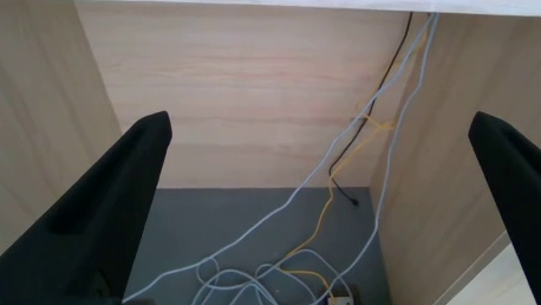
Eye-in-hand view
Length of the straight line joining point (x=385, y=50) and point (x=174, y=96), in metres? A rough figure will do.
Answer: The distance is about 0.52 m.
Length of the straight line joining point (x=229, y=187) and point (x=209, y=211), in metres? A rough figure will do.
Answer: The distance is about 0.10 m.
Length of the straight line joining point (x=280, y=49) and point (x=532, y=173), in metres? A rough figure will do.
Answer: The distance is about 0.80 m.
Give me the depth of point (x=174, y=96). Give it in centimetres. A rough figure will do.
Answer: Point (x=174, y=96) sits about 97 cm away.
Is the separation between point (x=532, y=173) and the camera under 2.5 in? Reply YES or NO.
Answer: NO
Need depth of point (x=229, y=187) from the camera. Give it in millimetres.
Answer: Its depth is about 1258 mm.
